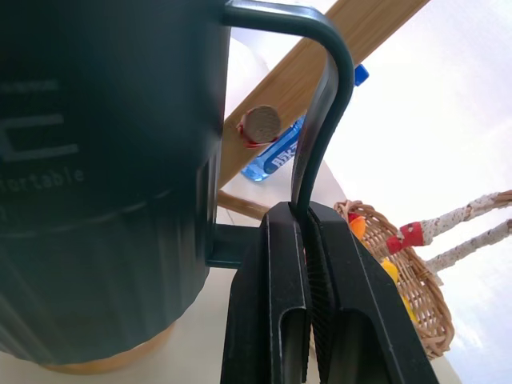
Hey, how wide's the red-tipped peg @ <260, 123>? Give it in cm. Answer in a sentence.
In reality, the red-tipped peg @ <260, 123> is 1.9 cm wide.
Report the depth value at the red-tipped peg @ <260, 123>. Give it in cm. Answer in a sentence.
The red-tipped peg @ <260, 123> lies at roughly 14.5 cm from the camera.
